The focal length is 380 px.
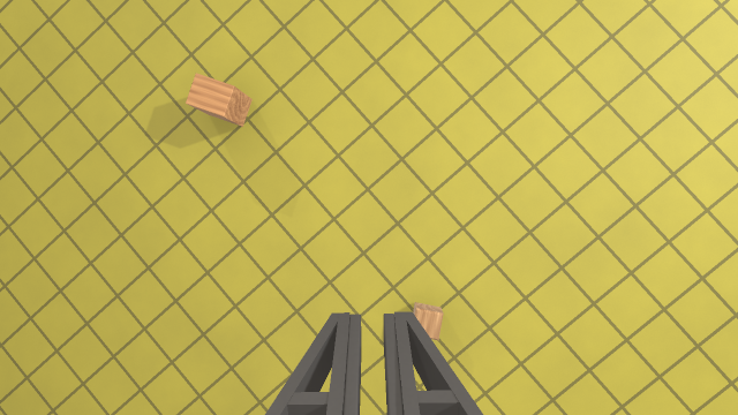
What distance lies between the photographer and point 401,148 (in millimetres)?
296

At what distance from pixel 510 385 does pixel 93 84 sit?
408 mm

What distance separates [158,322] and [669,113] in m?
0.424

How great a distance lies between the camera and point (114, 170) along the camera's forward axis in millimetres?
313

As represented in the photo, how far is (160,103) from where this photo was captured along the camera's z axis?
31.0 cm

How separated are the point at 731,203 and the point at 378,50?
282 millimetres

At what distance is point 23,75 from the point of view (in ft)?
1.047

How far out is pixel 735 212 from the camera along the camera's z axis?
0.278 meters

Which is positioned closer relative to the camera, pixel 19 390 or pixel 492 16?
pixel 492 16

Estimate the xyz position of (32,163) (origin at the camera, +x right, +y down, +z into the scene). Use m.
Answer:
(-0.279, -0.037, 0.318)

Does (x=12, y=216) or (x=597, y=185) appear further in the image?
(x=12, y=216)

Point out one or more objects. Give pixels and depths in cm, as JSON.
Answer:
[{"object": "block", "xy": [218, 99], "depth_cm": 27.1}, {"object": "cube", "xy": [429, 318], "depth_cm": 27.4}]

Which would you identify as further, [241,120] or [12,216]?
[12,216]

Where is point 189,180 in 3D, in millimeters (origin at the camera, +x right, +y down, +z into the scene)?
(-144, -22, 308)

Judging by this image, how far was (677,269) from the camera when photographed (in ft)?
0.921

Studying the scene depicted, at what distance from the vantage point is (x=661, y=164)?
28.2 centimetres

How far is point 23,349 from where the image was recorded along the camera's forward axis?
319 millimetres

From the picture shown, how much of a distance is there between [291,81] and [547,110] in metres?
0.197
